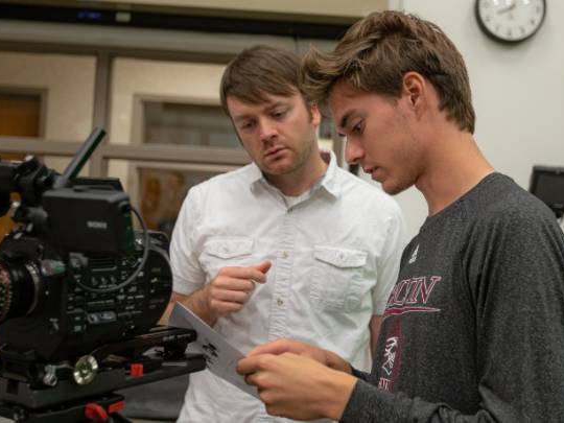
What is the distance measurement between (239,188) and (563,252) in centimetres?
93

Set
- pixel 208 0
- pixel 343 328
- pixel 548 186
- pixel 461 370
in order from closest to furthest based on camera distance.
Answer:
pixel 461 370
pixel 343 328
pixel 548 186
pixel 208 0

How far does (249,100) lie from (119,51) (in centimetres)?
252

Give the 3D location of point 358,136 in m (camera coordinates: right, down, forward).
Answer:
(0.11, -0.11, 1.01)

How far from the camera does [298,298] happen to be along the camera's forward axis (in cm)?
149

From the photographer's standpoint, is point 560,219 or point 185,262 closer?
point 185,262

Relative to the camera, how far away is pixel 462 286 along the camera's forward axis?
841 mm

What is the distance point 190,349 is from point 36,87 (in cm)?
315

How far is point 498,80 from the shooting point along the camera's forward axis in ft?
10.5

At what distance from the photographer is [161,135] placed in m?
3.95

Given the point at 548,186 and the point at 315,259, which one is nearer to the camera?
the point at 315,259

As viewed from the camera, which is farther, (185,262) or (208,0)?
(208,0)

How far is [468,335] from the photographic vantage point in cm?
83

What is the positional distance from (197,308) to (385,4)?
241 centimetres

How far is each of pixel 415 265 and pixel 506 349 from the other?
221 mm

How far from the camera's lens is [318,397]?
87 cm

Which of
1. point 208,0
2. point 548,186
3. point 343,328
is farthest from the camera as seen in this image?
point 208,0

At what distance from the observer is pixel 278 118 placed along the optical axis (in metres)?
1.51

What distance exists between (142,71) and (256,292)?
2672 millimetres

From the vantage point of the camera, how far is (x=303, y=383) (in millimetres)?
886

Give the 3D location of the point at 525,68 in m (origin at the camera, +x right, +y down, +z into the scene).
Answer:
(1.12, -0.66, 3.21)

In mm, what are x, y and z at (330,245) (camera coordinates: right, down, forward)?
(105, 75, 1516)

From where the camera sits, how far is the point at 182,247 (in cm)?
159
